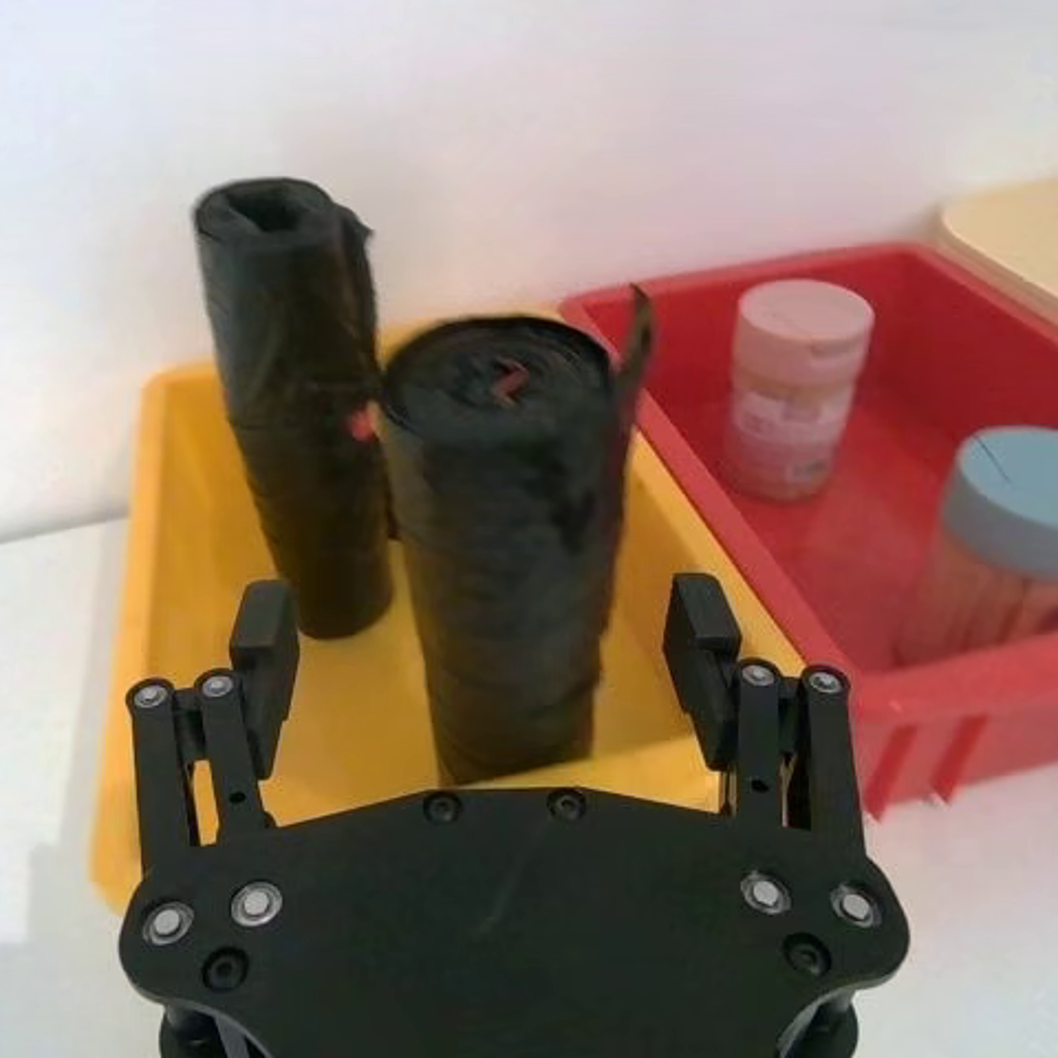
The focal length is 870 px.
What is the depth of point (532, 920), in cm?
10.1
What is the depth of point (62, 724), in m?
0.33
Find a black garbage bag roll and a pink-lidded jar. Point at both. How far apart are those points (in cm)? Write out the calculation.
Black garbage bag roll: pixel (289, 292), depth ≈ 25.0 cm
Pink-lidded jar: pixel (803, 329), depth ≈ 34.4 cm
Offset across the image ≈ 18.6 cm
Depth offset = 34.4 - 25.0 = 9.4 cm
Straight-line distance = √(offset across the image² + depth offset²) = √(18.6² + 9.4²) = 20.8 cm
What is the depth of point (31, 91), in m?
0.29
